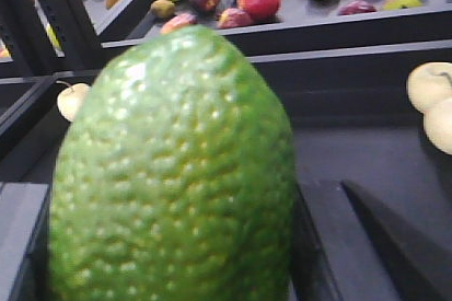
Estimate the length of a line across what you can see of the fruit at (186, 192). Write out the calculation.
Physical size ≈ 5.1 cm
Edges: (53, 188), (296, 196)
Apparent size = √((296 − 53)² + (196 − 188)²) = 243 px
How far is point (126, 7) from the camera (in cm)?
145.2
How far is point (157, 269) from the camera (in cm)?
10.1
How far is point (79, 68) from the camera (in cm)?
119.8
